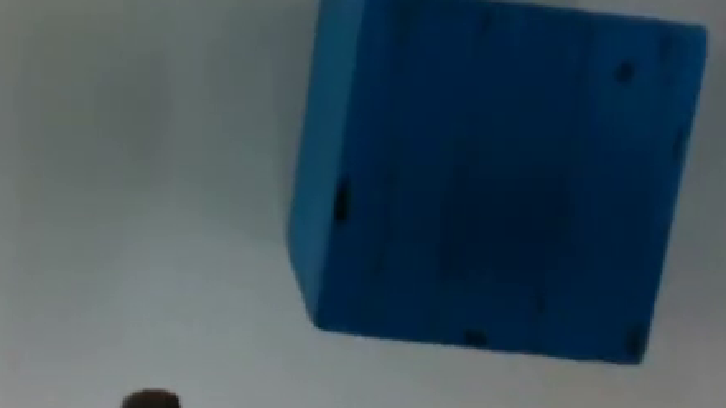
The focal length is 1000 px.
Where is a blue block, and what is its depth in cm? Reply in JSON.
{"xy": [493, 173], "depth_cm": 14.1}
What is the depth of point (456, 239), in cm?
14.3
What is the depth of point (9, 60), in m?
0.191
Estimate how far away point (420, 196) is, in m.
0.142
